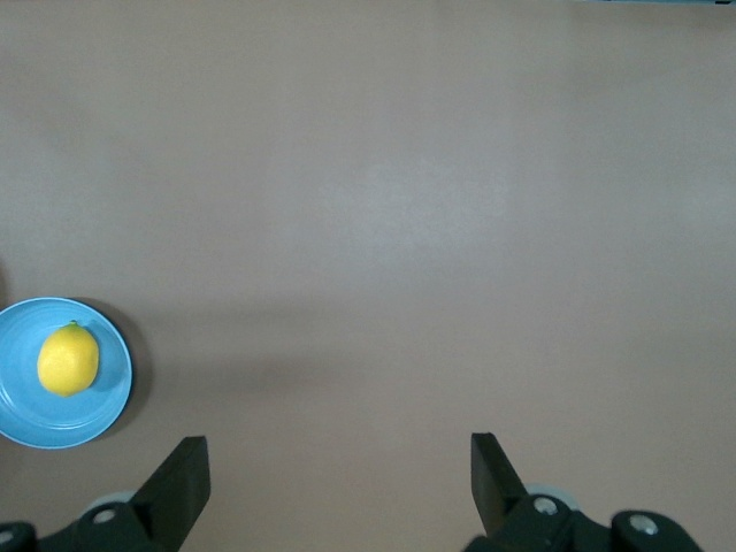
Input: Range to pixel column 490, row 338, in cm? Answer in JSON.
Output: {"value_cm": 63.1}
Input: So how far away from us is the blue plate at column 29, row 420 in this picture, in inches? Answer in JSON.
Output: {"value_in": 23.0}
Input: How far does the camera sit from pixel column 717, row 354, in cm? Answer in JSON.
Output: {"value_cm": 65.6}
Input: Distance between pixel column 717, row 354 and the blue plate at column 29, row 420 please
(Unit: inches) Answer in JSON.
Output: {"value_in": 38.3}
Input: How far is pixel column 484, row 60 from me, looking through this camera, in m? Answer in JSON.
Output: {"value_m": 0.608}
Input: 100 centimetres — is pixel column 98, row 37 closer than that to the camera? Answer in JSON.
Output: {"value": true}
